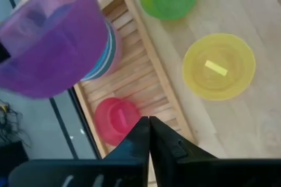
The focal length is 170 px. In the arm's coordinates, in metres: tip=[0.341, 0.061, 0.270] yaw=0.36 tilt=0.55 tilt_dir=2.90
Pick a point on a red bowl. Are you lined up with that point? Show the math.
Red bowl: pixel (115, 119)
Going straight down, the gripper lands at: (201, 98)
Gap right in the picture ≈ -0.212 m
Gap up in the picture ≈ -0.061 m
Picture right, in the arm's axes = (cos(yaw), sin(yaw)) = (cos(0.36), sin(0.36)) = (0.936, 0.352)
Picture up, in the arm's axes = (-sin(yaw), cos(yaw)) = (-0.352, 0.936)
Move = gap right * picture right + gap up * picture up = -0.212 * (0.936, 0.352) + (-0.061) * (-0.352, 0.936) = (-0.177, -0.132) m
New position = tip + move = (0.341, 0.061) + (-0.177, -0.132) = (0.164, -0.071) m
Distance to move = sqrt((-0.177)^2 + (-0.132)^2) = 0.221 m
Lined up (within 0.02 m)? 0.221 >= 0.02, so no
